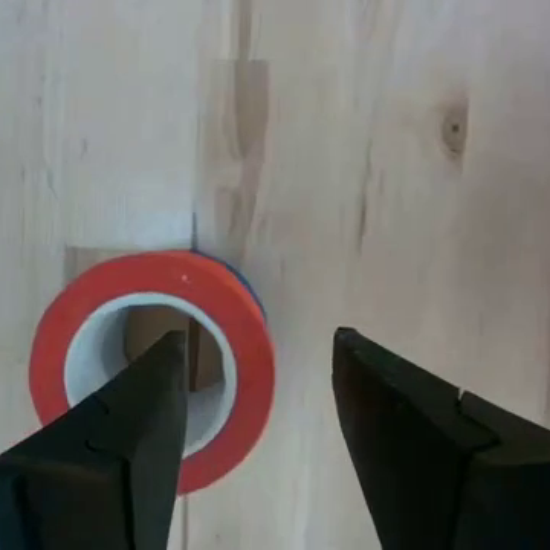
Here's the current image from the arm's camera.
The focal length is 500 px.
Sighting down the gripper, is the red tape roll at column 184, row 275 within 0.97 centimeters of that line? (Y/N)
N
